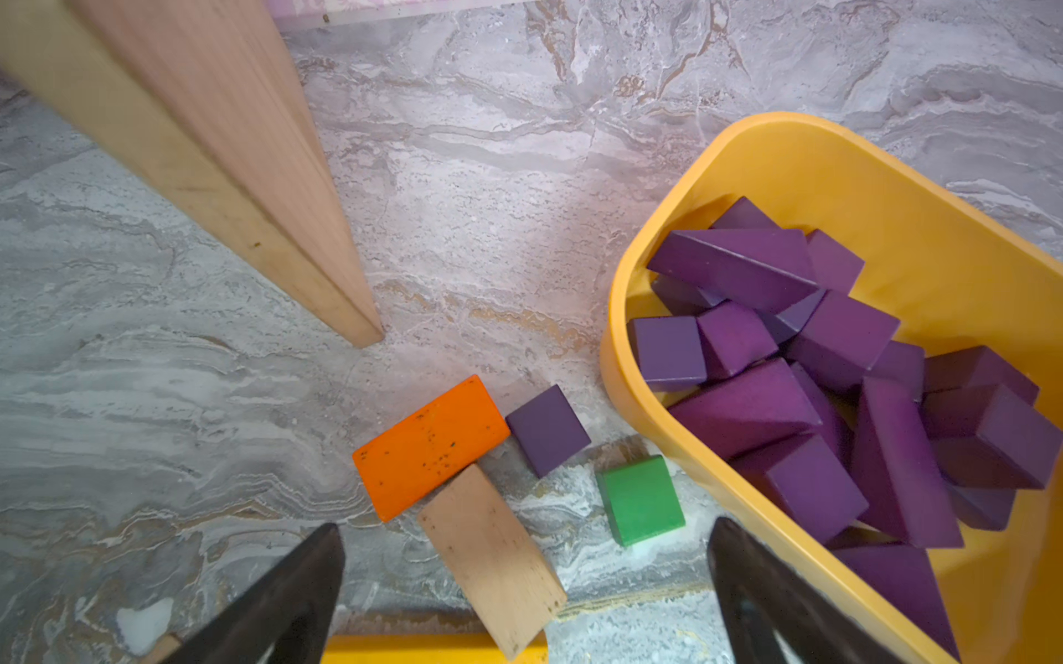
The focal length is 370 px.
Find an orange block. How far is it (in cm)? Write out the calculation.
Position in the image: (428, 445)
Endpoints: (408, 416), (449, 479)
Span in the image = sqrt((449 - 408)^2 + (479 - 416)^2) = 75 px
Real span ≈ 2.9 cm
Depth = focal length * real span / span in the image = 370 * 2.9 / 75 = 14.3 cm
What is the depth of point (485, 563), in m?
0.142
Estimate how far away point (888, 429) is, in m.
0.164
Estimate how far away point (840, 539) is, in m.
0.155
